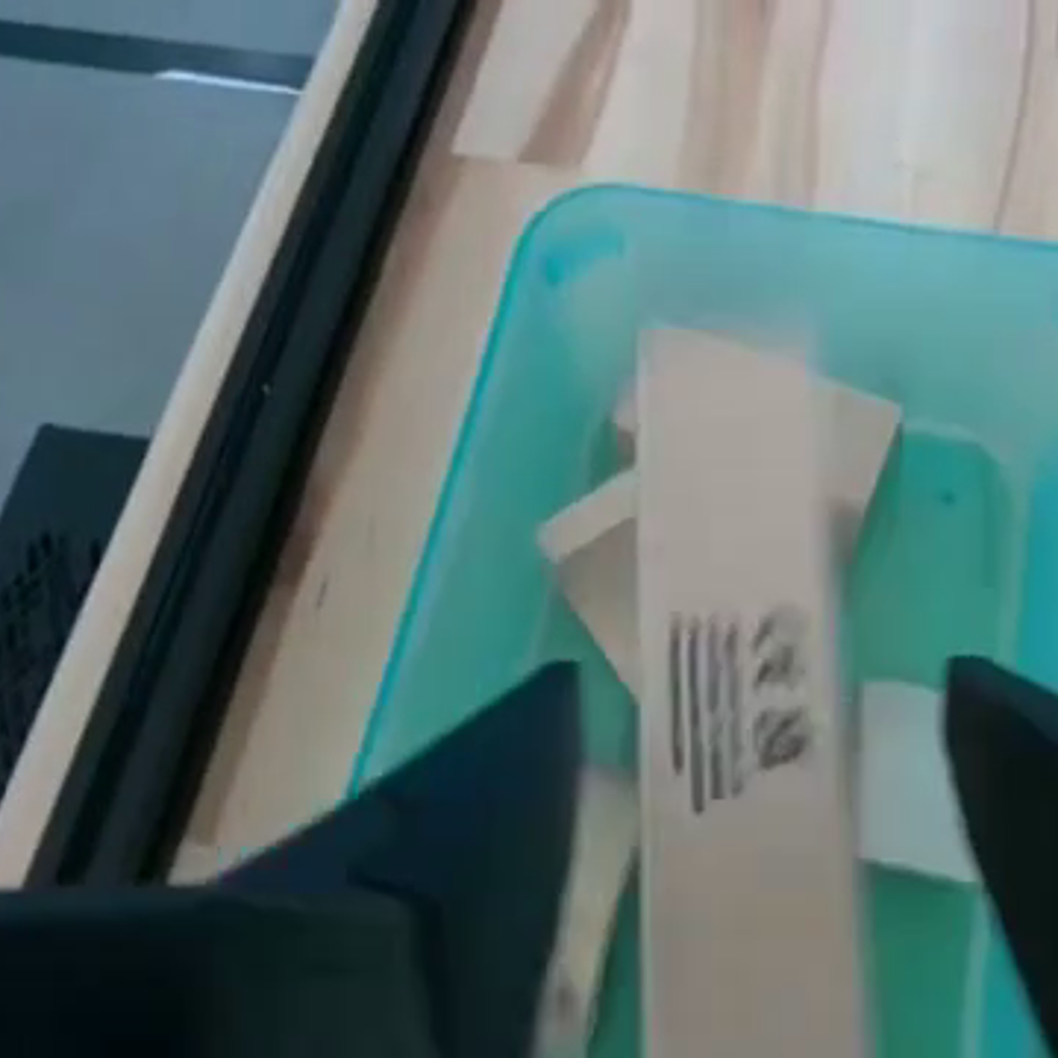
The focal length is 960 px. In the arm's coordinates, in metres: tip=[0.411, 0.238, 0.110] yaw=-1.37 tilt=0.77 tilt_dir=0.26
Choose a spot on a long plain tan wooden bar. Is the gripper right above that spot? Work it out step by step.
Long plain tan wooden bar: at (739, 706)
Where the gripper would land: (754, 809)
Gap right in the picture ~ -0.002 m
Gap up in the picture ~ 0.021 m
Picture right, in the arm's axes = (cos(yaw), sin(yaw)) = (cos(-1.37), sin(-1.37)) = (0.199, -0.980)
Picture up, in the arm's axes = (-sin(yaw), cos(yaw)) = (0.980, 0.199)
Move = gap right * picture right + gap up * picture up = -0.002 * (0.199, -0.980) + 0.021 * (0.980, 0.199) = (0.020, 0.006) m
Goal = tip + move = (0.411, 0.238) + (0.020, 0.006) = (0.431, 0.244) m
Distance to move = sqrt(0.020**2 + 0.006**2) = 0.021 m
Lined up (within 0.02 m)? 0.021 >= 0.02, so no
